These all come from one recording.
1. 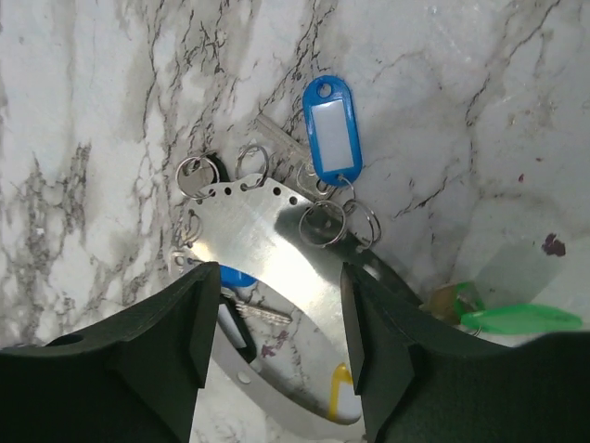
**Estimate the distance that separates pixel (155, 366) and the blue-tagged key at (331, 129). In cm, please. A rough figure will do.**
Approximately 12cm.

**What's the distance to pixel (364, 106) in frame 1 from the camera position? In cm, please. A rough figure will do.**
About 16cm from the camera.

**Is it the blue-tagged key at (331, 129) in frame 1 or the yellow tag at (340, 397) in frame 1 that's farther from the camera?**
The yellow tag is the farther one.

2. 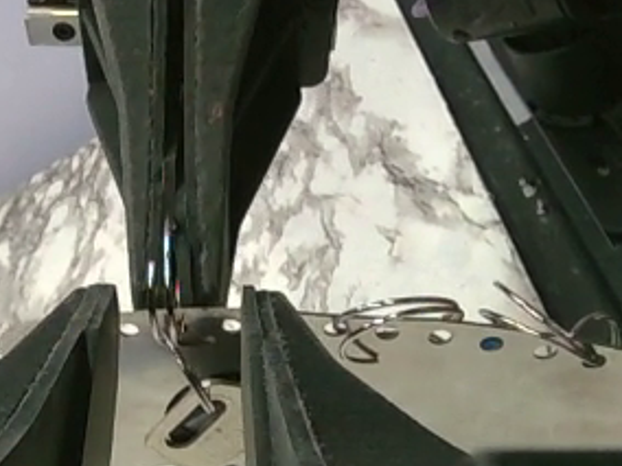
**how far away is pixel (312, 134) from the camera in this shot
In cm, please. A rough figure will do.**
Estimated at 61cm.

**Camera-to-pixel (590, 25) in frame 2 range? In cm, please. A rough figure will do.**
41cm.

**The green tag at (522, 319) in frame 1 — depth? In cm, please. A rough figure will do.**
Estimated at 14cm.

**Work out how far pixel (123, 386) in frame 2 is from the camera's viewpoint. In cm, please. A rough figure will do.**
The depth is 17cm.

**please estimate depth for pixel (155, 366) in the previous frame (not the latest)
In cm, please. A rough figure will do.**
It's 8cm away.

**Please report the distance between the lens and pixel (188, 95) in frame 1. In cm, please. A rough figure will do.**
Somewhere near 19cm.

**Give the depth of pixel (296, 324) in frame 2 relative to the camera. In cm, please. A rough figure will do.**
Approximately 12cm.

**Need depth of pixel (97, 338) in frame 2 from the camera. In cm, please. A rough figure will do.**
Depth: 12cm.

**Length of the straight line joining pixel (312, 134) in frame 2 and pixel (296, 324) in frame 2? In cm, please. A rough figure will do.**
Around 49cm.

